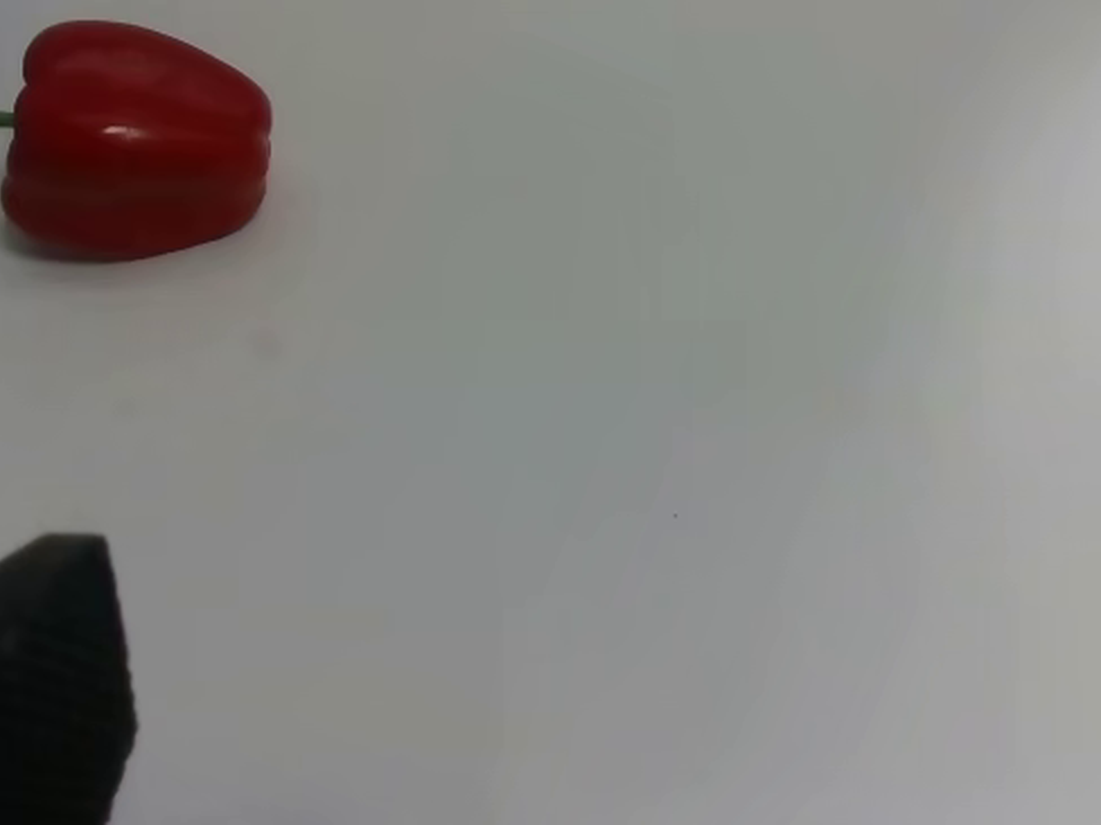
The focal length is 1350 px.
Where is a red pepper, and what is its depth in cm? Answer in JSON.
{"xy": [134, 143], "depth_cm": 45.1}
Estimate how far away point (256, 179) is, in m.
0.49
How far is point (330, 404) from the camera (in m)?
0.46
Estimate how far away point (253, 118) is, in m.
0.48
